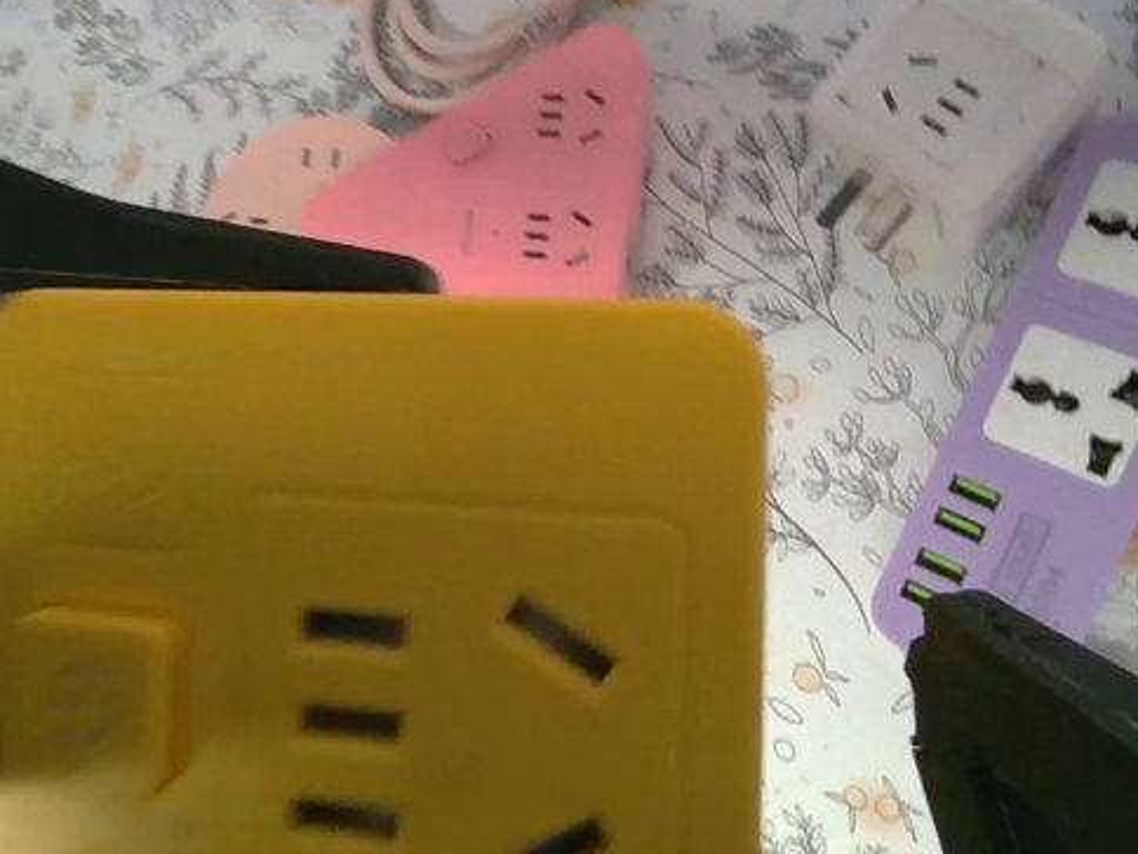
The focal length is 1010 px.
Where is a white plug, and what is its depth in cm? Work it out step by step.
Location: (951, 102)
Endpoints: (856, 45), (1025, 184)
Size in the image = sqrt((1025 - 856)^2 + (184 - 45)^2) = 219 px
Real size: about 5.9 cm
Distance = focal length * real size / size in the image = 1010 * 5.9 / 219 = 27.2 cm
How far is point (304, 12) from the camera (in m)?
0.473
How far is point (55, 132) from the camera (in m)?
0.540
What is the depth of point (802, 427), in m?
0.326
